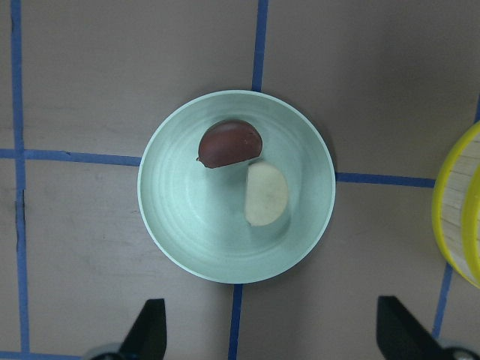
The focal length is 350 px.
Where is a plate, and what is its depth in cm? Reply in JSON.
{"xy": [190, 202], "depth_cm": 37.4}
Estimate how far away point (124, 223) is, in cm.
37.9
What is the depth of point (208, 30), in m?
0.345
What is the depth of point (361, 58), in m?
0.354
